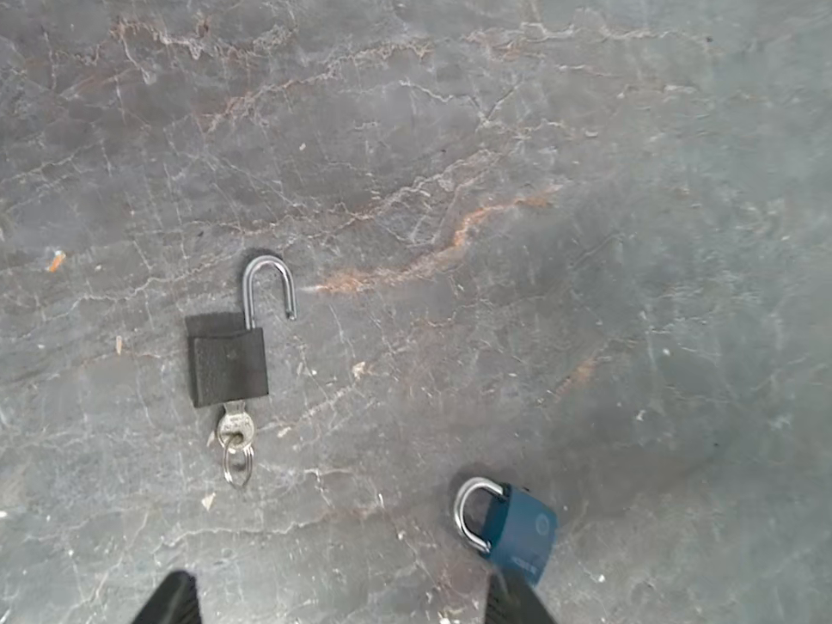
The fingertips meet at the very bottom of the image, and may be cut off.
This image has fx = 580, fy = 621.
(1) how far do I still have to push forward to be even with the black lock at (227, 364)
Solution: The black lock at (227, 364): 14.0 cm.
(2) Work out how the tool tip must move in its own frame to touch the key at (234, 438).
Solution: In the gripper's frame, the offset from the fingertips to the key at (234, 438) is 4.2 cm left, 8.2 cm down and 13.2 cm forward.
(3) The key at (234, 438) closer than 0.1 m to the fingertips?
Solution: Nope
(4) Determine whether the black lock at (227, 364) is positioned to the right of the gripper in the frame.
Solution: Nope
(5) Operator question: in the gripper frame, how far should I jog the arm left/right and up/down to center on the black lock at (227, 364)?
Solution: The gripper should go 4.4 cm left and 5.1 cm down.
